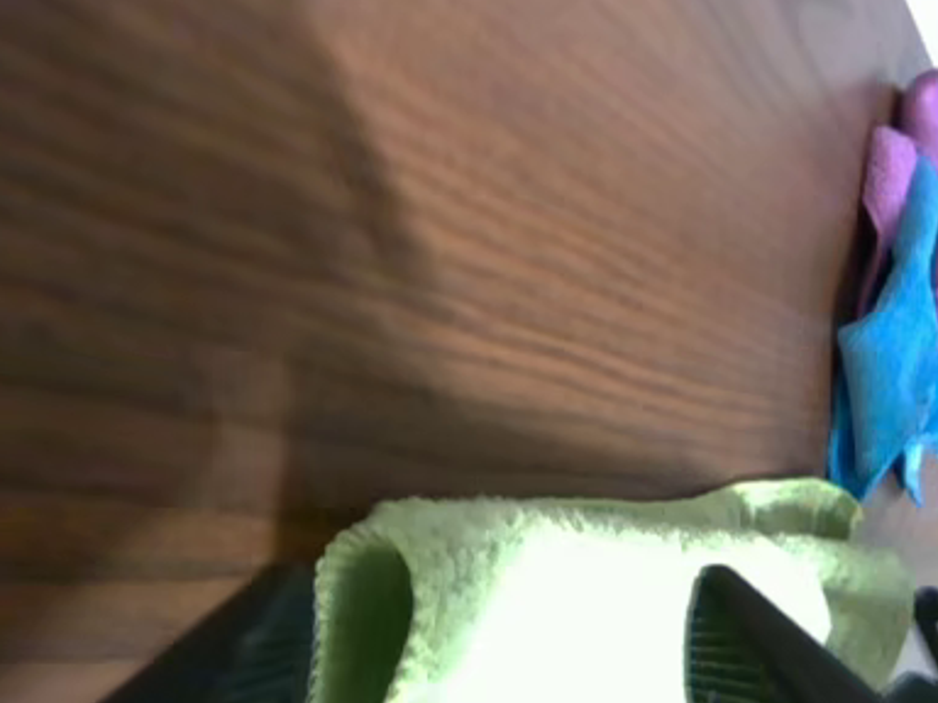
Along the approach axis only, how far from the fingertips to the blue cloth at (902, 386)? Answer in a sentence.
Moving straight along its axis, the tool tip reaches the level of the blue cloth at (902, 386) after 23.4 cm.
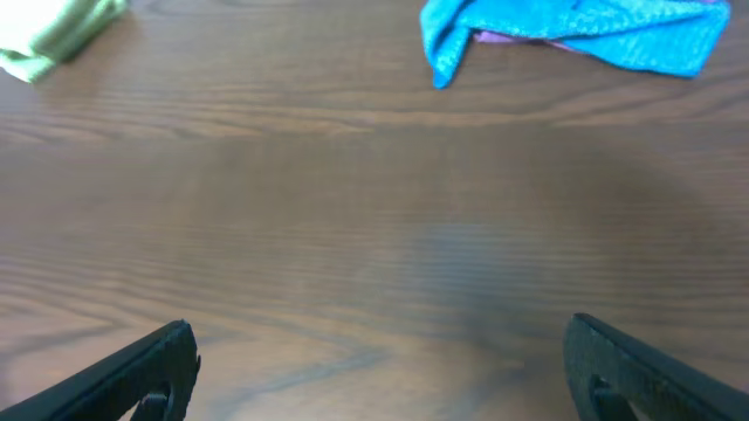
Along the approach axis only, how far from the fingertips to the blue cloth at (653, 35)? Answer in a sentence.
Moving straight along its axis, the tool tip reaches the level of the blue cloth at (653, 35) after 25.7 cm.
